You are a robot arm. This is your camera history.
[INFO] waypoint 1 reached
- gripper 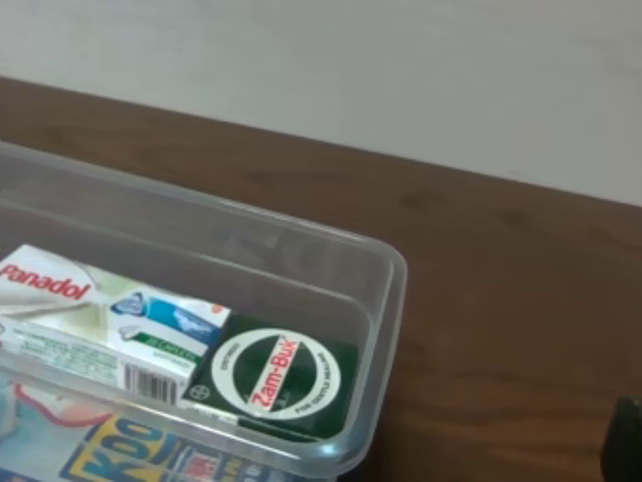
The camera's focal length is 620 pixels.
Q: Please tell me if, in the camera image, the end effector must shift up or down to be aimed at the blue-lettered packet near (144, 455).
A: down
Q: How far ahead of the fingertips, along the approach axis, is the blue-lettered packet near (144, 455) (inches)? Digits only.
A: 3.4
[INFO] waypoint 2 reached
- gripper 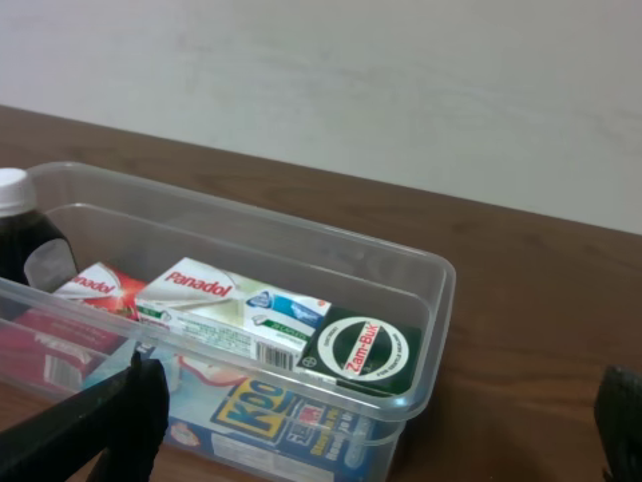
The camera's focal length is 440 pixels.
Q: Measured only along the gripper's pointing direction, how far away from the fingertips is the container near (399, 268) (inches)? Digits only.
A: 7.3
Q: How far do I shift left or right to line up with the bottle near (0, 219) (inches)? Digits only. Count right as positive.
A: -9.4
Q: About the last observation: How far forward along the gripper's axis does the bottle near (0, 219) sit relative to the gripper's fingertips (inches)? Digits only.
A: 6.9
